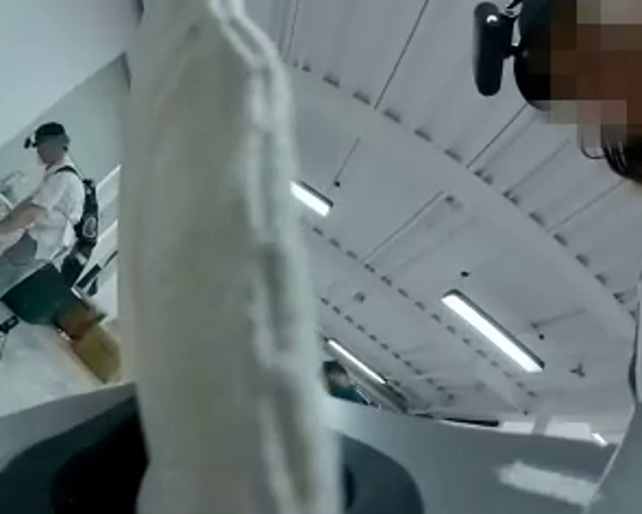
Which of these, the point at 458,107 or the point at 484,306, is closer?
the point at 458,107

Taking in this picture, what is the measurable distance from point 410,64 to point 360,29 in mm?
363

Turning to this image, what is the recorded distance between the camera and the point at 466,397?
5152 mm

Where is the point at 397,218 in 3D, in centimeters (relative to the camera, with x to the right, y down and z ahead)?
(68.0, -32.8, 308.0)

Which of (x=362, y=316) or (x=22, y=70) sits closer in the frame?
(x=22, y=70)

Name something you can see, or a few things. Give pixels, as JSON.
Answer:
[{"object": "cushion", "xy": [214, 325]}]

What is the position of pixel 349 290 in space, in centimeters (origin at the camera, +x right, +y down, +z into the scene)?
(38.6, 45.3, 468.2)

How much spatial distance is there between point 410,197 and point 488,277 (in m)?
1.016

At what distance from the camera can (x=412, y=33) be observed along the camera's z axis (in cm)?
172.5

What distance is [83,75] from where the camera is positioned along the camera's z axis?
6.448 feet

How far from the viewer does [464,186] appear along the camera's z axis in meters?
2.269

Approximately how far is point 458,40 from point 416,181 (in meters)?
1.130

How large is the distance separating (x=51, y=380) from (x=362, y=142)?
3139mm

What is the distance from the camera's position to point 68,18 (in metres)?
1.505

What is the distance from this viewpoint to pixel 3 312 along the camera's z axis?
2.018 metres

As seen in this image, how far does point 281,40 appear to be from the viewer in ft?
6.907

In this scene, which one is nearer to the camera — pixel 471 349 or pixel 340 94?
pixel 340 94

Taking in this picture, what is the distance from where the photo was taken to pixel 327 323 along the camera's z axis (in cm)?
565.3
